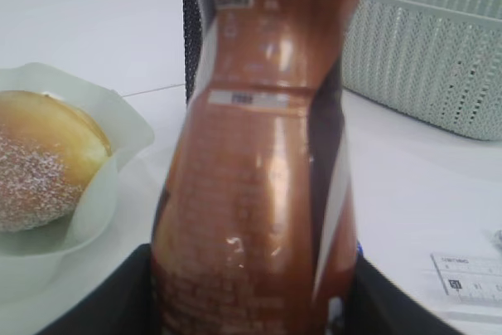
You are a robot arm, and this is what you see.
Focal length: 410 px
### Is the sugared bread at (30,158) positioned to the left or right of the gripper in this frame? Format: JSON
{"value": "left"}

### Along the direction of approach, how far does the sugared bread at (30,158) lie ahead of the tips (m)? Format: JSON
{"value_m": 0.059}

